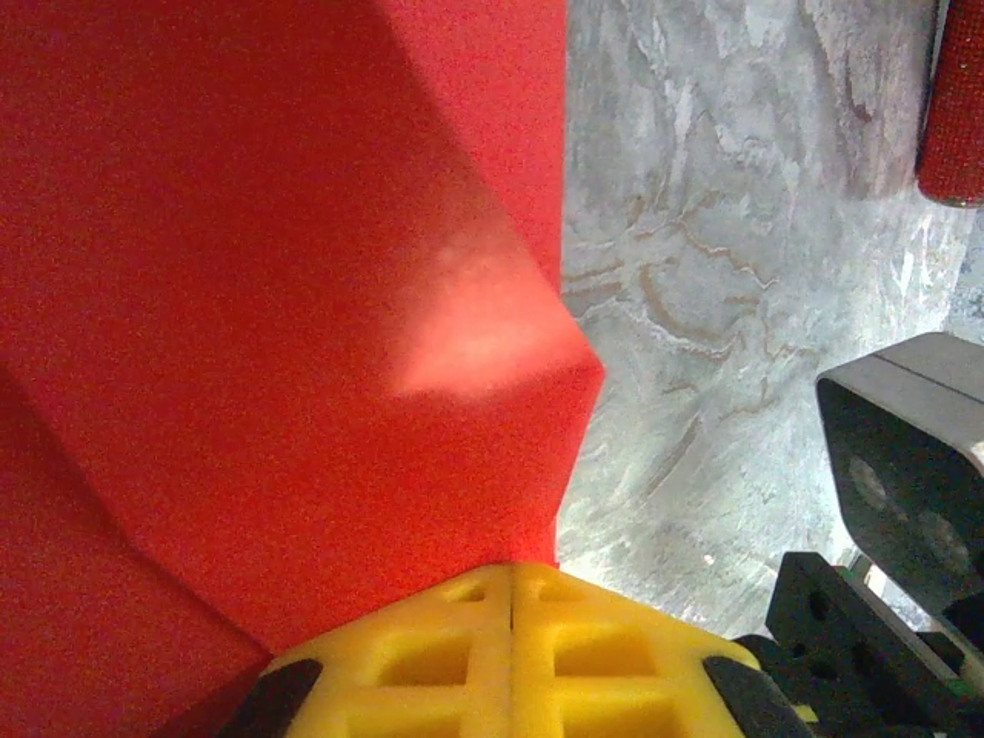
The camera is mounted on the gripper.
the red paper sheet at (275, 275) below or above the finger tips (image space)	above
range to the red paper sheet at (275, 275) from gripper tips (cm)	6.3
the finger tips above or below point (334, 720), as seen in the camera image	above
